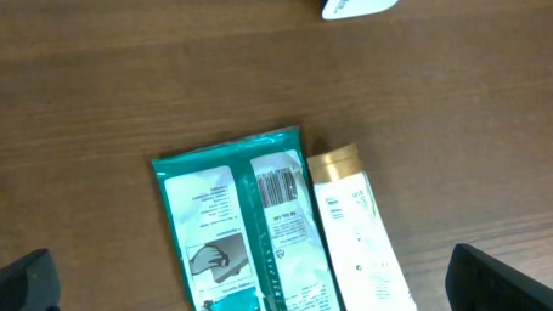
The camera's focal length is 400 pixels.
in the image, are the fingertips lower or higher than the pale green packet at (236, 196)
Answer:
lower
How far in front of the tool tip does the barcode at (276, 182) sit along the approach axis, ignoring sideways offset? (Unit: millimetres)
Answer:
242 millimetres
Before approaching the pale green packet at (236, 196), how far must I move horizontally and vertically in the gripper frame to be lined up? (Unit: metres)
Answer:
0.018 metres to the left; 0.142 metres down
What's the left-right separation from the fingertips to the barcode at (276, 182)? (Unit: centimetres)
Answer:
1.9 centimetres to the right
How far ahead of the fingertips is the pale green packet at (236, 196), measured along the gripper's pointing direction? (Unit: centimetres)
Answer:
22.7 centimetres
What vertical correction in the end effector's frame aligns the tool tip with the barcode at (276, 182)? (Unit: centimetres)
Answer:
13.7 centimetres down
